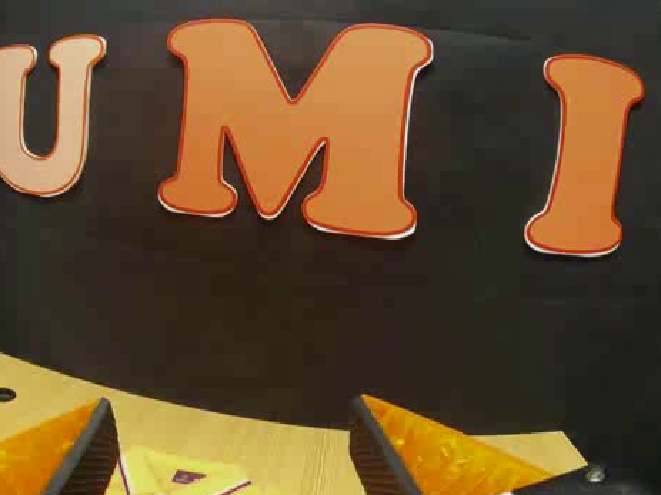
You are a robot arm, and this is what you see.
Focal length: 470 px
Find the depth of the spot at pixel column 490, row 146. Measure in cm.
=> 53.5 cm
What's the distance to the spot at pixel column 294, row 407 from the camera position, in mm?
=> 673 mm
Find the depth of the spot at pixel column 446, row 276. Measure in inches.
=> 23.0 in
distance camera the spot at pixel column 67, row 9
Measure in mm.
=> 526 mm
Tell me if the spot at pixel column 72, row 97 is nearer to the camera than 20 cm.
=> No
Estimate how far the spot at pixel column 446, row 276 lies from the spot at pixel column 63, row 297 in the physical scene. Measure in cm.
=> 58.8 cm
